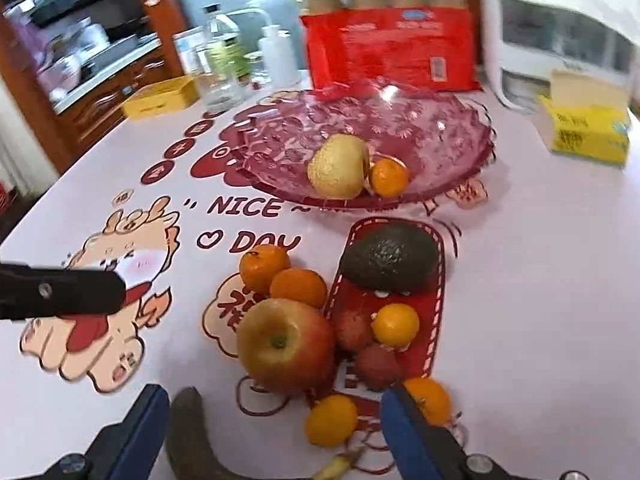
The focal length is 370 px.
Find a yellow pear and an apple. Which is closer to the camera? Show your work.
Yellow pear: pixel (338, 171), depth ≈ 33.0 cm
Apple: pixel (285, 339), depth ≈ 23.4 cm
Compare the depths: 23.4 < 33.0
Closer to the camera: apple
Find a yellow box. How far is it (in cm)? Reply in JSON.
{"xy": [171, 95], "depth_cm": 67.0}
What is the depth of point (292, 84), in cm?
63.4
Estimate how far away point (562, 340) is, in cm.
22.5
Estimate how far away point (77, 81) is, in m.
1.272
